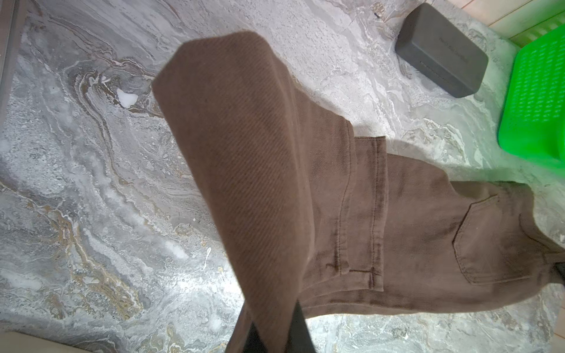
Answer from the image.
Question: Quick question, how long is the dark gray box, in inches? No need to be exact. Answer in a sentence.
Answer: The maximum extent of the dark gray box is roughly 6 inches.

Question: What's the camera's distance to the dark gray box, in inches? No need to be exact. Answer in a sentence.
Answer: By my estimate, the dark gray box is 12 inches from the camera.

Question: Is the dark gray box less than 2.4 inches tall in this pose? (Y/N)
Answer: Y

